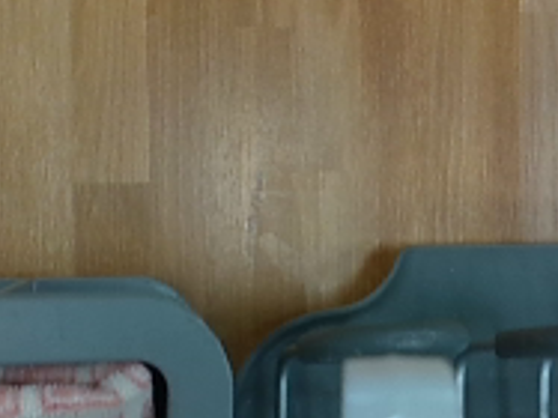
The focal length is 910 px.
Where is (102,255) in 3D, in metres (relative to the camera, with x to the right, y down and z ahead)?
(-0.064, 0.017, 0.335)

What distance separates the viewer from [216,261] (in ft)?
1.12

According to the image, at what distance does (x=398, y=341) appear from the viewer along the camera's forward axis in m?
0.21

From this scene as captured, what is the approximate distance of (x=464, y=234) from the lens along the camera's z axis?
0.36 metres

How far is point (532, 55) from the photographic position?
365 mm

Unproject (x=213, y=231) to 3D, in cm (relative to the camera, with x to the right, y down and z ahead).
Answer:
(-2.5, 0.8, 34.2)

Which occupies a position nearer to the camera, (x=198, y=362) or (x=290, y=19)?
(x=198, y=362)

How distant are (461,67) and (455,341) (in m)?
0.17

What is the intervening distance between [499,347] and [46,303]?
127mm

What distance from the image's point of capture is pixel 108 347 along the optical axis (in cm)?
21.9

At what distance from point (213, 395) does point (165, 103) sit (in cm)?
14.8

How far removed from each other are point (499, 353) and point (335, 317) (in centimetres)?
7.6

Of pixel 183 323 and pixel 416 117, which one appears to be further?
pixel 416 117

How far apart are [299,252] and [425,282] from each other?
49 mm

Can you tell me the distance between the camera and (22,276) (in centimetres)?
33.0

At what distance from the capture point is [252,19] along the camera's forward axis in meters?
0.35

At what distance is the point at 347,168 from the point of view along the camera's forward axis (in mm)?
352

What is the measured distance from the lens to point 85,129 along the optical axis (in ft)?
1.10

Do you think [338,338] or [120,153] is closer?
[338,338]

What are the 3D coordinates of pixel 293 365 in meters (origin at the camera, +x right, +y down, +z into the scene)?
(0.005, 0.056, 0.321)
